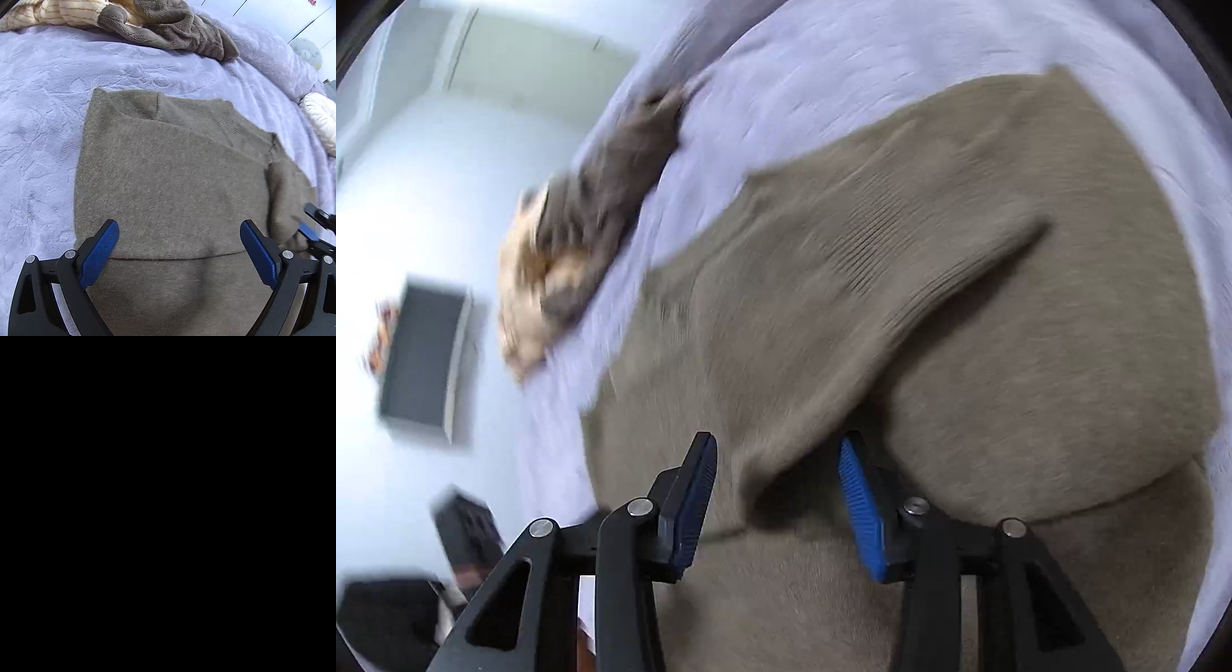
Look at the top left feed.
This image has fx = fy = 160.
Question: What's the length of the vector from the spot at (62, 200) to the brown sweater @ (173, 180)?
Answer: 4.3 inches

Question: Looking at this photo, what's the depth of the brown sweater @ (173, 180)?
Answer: 6.1 inches

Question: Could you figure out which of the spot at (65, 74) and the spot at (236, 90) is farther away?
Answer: the spot at (236, 90)

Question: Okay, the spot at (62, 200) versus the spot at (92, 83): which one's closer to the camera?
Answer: the spot at (62, 200)

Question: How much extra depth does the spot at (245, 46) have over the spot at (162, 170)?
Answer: 8.9 inches

